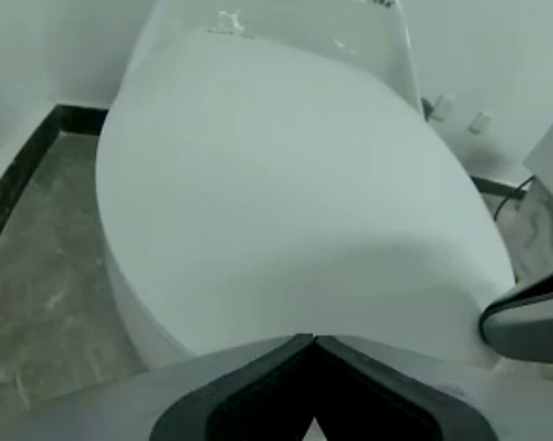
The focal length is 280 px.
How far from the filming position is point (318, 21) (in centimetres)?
36.6

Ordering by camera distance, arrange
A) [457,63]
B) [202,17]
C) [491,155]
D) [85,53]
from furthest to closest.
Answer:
[491,155] > [457,63] > [85,53] > [202,17]

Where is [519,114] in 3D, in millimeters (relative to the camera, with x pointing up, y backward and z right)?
(460, -941, 1067)

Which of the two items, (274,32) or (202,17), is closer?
(202,17)

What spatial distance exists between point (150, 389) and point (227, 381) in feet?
0.07

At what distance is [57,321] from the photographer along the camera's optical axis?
44.0cm

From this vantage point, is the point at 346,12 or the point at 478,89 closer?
the point at 346,12

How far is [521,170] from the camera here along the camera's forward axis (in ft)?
4.06

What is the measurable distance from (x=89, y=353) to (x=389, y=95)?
611 mm

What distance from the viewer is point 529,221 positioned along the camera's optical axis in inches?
35.82

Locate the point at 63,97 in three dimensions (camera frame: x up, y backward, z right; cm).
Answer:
(33.2, -66.7, -60.6)

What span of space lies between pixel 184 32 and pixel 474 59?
96.2 cm

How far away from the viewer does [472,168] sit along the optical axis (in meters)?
1.16

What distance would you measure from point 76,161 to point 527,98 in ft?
5.44

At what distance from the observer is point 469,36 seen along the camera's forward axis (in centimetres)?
68.3

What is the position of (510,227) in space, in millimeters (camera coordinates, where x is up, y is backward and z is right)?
(-45, -991, 996)

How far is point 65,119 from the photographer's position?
0.70 meters

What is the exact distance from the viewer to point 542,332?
3.46 inches

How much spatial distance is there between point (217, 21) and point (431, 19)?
0.70 metres

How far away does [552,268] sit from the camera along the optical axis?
125 millimetres

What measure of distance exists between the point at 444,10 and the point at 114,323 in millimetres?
1126

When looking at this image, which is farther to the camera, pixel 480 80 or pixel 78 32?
pixel 480 80

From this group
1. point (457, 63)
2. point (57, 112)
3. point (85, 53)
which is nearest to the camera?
point (85, 53)
